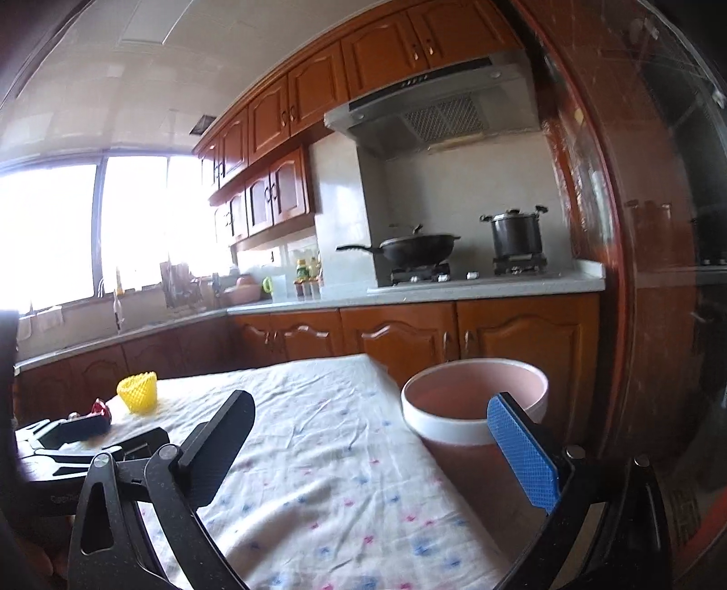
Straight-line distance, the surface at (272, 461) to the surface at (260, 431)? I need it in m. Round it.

That's roughly 0.08 m.

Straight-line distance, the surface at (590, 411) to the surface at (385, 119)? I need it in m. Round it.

That's roughly 1.39 m.

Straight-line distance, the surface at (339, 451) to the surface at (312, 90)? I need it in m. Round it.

That's roughly 1.62 m.

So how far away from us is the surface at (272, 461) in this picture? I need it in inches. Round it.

Estimated at 11 in.

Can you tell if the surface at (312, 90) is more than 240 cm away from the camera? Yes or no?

No.

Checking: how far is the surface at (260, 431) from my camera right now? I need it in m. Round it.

It's about 0.34 m away.

